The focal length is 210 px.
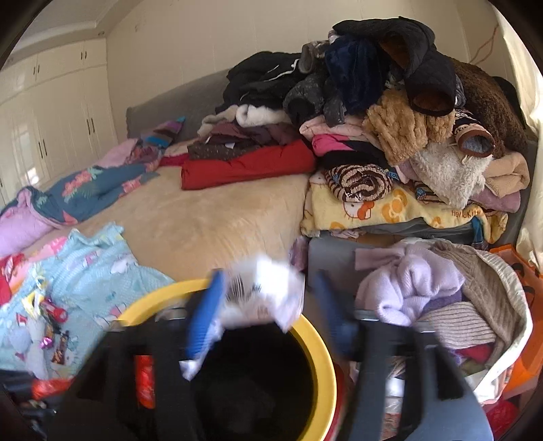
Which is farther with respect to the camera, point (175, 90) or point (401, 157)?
point (175, 90)

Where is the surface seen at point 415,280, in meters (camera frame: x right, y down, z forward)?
(0.297, 0.118, 0.336)

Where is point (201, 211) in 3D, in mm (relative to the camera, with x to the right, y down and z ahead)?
(-192, -33, 563)

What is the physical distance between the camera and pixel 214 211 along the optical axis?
0.548m

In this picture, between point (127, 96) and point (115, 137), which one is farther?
point (115, 137)

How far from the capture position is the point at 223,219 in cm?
50.1

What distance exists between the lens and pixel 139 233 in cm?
50.3

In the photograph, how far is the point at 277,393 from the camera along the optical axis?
0.567 ft

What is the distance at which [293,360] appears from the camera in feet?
0.664

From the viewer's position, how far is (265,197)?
600 mm

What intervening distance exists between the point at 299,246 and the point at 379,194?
34.1cm

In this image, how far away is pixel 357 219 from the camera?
2.009 feet

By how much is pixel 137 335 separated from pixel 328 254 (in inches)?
25.96

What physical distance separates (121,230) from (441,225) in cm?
96.2

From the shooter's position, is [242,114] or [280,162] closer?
[280,162]

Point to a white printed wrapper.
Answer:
[272,288]

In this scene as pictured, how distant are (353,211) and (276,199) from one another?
24.3 centimetres

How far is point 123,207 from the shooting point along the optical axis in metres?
0.726
